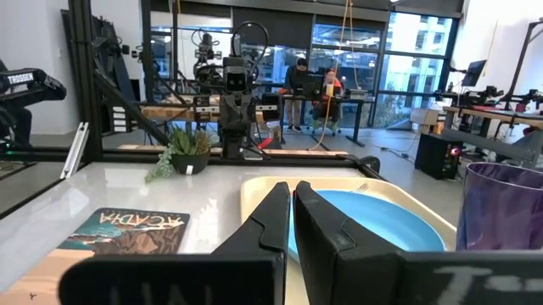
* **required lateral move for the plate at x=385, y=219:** right
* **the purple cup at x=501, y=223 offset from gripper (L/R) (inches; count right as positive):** 9.4
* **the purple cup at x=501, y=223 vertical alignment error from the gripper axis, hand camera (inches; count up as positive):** -4.8
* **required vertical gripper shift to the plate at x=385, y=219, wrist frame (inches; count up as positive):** -9.1
